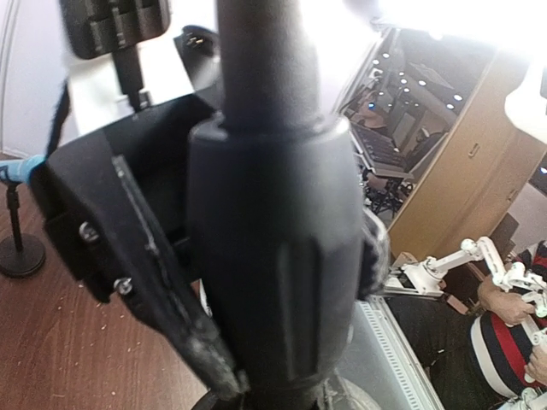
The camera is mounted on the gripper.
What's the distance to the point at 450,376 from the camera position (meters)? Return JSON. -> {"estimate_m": 0.660}
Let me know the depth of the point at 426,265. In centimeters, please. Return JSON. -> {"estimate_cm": 96.2}
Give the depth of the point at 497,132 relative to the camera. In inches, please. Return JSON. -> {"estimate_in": 73.3}
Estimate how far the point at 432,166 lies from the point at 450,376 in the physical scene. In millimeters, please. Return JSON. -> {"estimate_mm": 2531}
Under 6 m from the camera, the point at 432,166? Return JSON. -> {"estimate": true}
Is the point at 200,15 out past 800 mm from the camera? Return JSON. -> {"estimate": false}
